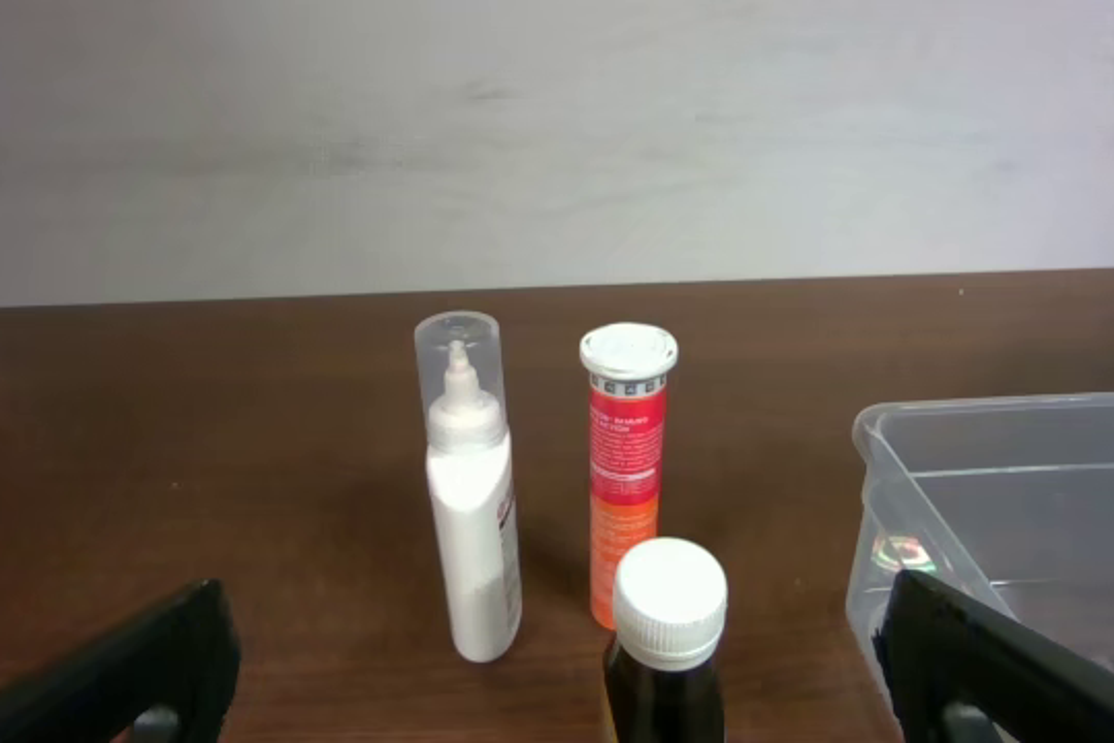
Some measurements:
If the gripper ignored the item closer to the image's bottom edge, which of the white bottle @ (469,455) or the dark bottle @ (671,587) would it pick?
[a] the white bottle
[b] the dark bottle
a
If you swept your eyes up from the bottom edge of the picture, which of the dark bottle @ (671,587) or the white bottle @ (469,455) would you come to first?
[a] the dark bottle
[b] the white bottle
a
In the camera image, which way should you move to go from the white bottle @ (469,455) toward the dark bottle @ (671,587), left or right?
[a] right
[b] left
a
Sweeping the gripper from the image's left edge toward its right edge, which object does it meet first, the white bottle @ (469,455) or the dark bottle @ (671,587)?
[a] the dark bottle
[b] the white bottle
b
